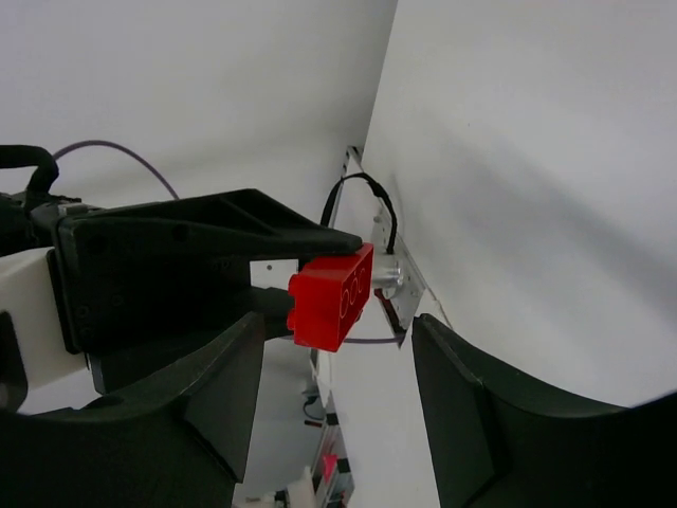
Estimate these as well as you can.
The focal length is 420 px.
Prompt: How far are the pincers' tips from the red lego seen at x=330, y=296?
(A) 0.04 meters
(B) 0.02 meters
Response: B

